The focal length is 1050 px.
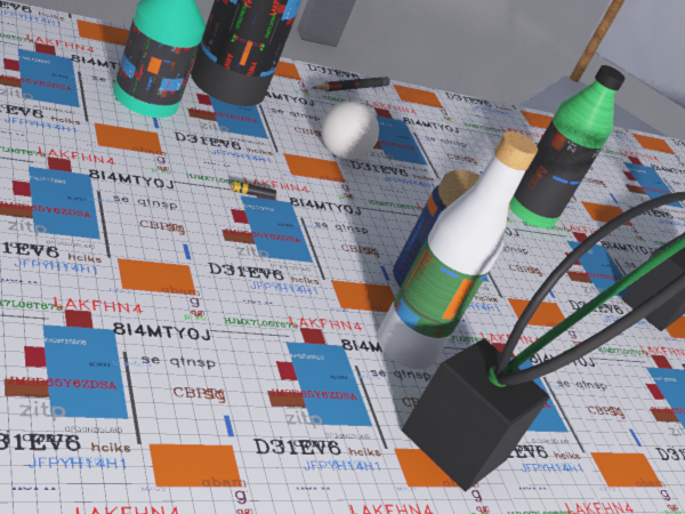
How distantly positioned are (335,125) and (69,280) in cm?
37.9

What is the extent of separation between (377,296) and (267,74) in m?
0.315

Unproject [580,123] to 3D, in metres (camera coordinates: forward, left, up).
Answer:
(1.142, -0.260, 0.145)

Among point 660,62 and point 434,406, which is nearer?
point 434,406

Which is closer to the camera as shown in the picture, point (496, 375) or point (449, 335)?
point (496, 375)

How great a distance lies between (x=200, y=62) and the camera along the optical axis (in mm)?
1168

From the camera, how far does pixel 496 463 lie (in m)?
0.860

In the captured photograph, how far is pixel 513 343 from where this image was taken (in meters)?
0.797

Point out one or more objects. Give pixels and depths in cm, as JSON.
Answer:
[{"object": "ball", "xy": [349, 129], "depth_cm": 113.2}, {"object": "bottle", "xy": [160, 49], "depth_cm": 104.9}, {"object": "battery", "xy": [254, 190], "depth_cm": 104.8}]

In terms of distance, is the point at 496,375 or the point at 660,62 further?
the point at 660,62

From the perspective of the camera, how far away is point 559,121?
3.801ft

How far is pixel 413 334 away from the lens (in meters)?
0.918

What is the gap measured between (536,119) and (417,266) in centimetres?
61.8

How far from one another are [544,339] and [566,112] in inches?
16.35

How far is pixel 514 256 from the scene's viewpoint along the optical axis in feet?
3.776

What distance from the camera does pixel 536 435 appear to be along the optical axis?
931 millimetres

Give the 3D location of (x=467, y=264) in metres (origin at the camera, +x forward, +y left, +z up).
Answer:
(0.869, -0.103, -0.006)

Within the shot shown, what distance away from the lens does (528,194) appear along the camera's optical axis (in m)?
1.205
